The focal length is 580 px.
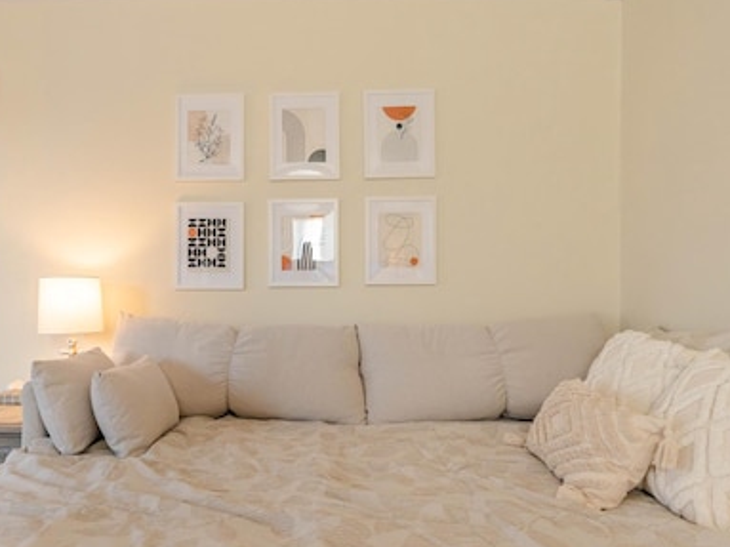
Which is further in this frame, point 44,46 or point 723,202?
point 44,46

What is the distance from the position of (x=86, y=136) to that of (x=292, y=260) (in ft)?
3.91

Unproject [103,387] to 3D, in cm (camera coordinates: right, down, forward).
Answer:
(-87, 38, 182)

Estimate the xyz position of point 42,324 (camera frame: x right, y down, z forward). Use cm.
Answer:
(-143, 23, 243)

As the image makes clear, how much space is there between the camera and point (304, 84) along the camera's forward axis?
287cm

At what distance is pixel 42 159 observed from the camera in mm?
2771

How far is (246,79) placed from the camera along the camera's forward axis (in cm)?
285

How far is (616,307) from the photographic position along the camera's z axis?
294cm

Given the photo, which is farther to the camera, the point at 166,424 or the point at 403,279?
the point at 403,279

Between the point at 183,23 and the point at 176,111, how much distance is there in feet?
1.41

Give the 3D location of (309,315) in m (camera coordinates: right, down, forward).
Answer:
(-0.28, 0.21, 2.84)

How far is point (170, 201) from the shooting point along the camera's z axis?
2804mm

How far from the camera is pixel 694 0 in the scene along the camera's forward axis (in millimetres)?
2419

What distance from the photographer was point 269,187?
9.32 feet

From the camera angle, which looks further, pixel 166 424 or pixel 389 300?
pixel 389 300

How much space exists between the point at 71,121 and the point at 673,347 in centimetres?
276

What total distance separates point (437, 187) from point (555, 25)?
3.15 ft

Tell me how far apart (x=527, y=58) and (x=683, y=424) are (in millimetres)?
2004

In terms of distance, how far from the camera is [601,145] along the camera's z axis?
2.95m

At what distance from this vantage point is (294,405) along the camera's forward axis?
2.33 metres

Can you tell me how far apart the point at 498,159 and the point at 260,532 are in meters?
2.19
